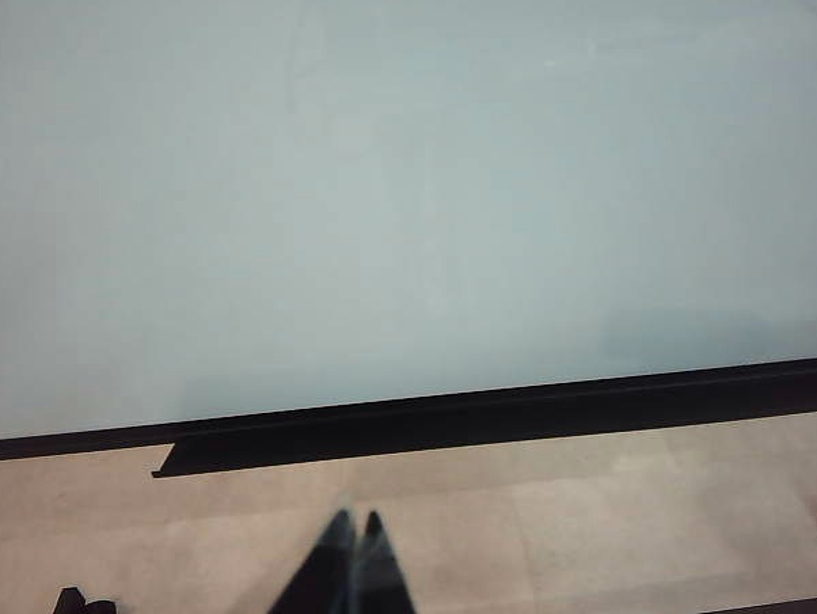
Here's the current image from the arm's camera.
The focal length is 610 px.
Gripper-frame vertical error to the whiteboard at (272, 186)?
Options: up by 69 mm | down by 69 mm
down by 69 mm
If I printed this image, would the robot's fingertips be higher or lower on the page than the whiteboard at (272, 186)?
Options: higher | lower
lower
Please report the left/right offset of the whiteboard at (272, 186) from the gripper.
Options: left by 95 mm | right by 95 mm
left by 95 mm
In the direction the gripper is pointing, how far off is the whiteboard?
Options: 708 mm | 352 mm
352 mm
